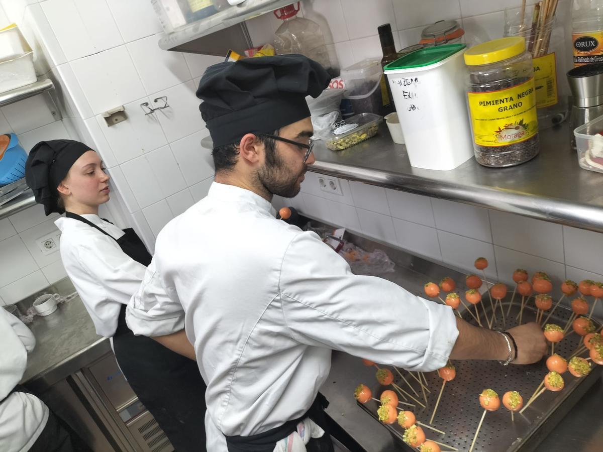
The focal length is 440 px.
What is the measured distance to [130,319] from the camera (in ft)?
4.23

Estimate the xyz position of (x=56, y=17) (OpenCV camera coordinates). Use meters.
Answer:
(-0.98, -0.83, 1.75)

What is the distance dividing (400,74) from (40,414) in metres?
1.80

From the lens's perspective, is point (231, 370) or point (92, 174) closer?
point (231, 370)

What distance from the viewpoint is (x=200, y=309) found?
91 cm

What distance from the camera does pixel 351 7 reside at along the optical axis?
1.41 meters

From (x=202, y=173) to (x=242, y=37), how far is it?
69cm

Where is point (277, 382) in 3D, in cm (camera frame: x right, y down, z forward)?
(-5, 34, 96)

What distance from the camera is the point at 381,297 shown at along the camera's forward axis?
31.9 inches

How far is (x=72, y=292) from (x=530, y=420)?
228 cm

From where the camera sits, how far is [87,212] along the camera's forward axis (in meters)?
1.75

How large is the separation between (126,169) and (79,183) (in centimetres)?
31

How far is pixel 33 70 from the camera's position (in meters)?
1.88

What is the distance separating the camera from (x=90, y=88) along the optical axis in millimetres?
1870

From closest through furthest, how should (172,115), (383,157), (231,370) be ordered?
(231,370) → (383,157) → (172,115)

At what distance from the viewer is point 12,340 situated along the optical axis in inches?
68.1

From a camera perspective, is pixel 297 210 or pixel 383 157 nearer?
pixel 383 157

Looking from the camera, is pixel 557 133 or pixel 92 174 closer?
pixel 557 133

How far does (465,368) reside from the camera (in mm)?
1124

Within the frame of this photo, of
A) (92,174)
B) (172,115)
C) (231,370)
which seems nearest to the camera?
(231,370)

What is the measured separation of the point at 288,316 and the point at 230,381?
0.24 metres

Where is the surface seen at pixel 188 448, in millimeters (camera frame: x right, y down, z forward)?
(-476, 938, 1861)

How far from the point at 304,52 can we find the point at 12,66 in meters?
1.22
